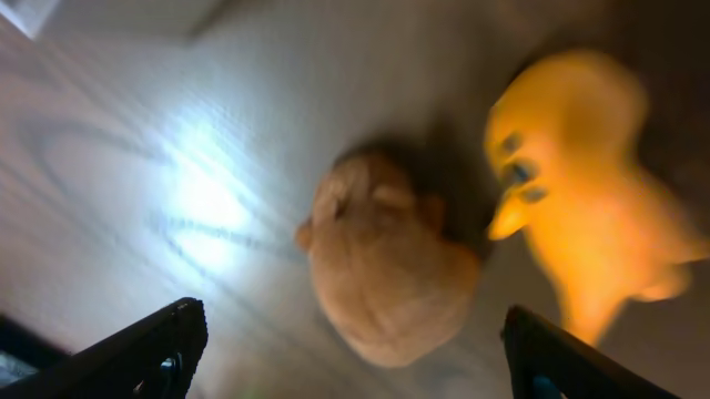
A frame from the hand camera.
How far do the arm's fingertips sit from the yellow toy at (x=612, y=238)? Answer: Around 15.7 cm to the yellow toy at (x=612, y=238).
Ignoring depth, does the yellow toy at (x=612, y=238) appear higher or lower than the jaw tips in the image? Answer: The yellow toy at (x=612, y=238) is higher in the image.
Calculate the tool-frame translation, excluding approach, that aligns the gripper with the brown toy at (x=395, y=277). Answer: To line the gripper up with the brown toy at (x=395, y=277) in its own frame, it should move 2.2 cm to the right and 4.0 cm down.
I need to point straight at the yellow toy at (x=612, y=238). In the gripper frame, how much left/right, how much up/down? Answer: Shift 13.1 cm to the right and 2.2 cm down.
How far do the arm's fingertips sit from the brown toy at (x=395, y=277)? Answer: Around 8.9 cm to the brown toy at (x=395, y=277).
